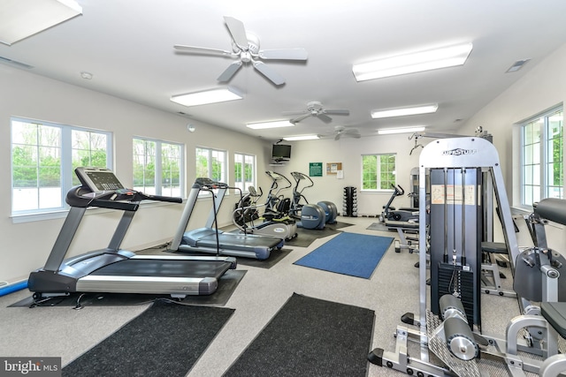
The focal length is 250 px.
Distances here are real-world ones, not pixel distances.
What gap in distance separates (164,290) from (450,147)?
307cm

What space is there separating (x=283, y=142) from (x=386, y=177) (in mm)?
3680

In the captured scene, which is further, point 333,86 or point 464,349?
point 333,86

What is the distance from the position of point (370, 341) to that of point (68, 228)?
3217mm

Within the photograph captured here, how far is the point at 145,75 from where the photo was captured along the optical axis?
3320mm

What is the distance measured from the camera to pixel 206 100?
167 inches

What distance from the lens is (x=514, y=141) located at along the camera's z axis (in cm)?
374

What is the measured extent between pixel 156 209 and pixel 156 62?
2.85 m

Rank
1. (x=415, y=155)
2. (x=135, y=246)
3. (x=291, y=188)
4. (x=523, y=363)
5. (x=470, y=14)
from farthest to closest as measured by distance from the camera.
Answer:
(x=291, y=188) → (x=415, y=155) → (x=135, y=246) → (x=470, y=14) → (x=523, y=363)

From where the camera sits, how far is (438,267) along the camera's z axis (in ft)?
7.37

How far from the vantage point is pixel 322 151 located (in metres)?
8.67

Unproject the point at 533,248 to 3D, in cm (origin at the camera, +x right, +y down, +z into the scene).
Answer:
(173, 42, 173)

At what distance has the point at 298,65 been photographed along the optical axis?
119 inches

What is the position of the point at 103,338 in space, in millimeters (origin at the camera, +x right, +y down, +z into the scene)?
(-1510, 1267, 2107)

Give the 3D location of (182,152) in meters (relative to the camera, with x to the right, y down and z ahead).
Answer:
(-2.23, -0.80, 5.55)

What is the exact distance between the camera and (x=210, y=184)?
4297 mm

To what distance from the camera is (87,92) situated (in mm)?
3814

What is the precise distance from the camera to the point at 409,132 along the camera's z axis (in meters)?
7.42

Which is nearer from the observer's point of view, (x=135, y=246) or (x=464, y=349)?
(x=464, y=349)

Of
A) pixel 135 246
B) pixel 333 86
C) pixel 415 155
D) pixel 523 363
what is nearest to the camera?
pixel 523 363

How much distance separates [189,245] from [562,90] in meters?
5.34

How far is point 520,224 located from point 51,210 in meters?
6.68
